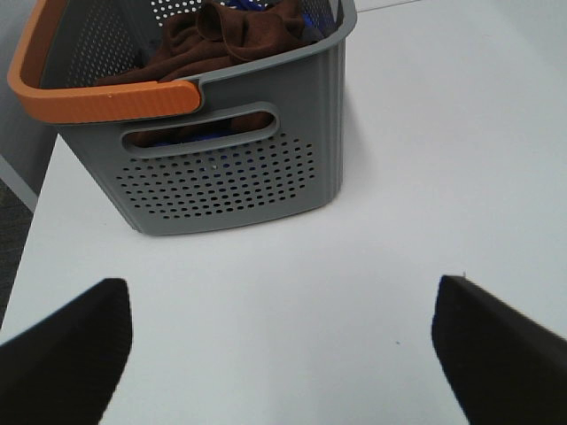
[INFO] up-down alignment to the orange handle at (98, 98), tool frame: Up 1.0 in.
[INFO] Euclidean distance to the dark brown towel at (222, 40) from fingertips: 15.9 in.
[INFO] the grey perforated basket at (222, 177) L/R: Left.
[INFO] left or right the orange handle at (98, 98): Left.
